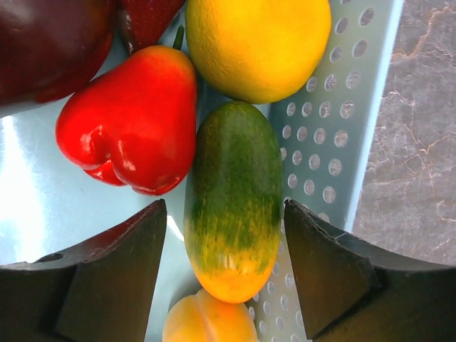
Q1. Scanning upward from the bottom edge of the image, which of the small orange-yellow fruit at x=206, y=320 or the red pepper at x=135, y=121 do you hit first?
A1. the small orange-yellow fruit

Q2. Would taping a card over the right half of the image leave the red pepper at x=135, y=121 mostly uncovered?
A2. yes

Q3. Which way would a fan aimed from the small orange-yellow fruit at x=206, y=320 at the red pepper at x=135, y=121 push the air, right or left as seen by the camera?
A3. left

